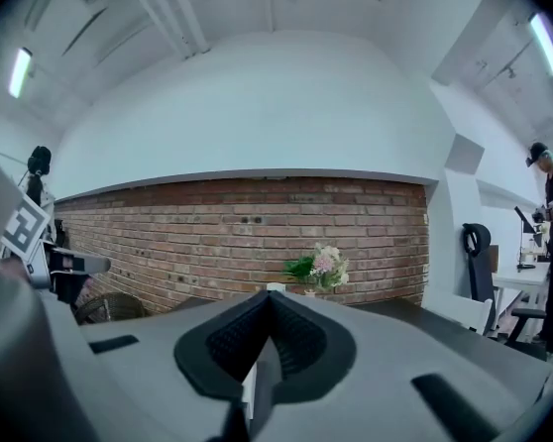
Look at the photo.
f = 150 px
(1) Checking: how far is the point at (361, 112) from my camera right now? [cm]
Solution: Looks like 67.3 centimeters.
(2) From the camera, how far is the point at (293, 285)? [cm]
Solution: About 72.7 centimeters.
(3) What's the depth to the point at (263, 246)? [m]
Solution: Its depth is about 0.760 meters.
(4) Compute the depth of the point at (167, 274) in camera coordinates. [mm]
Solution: Looks like 762 millimeters.
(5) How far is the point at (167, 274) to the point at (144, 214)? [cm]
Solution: Approximately 44.9 centimeters.
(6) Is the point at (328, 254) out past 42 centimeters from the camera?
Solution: yes
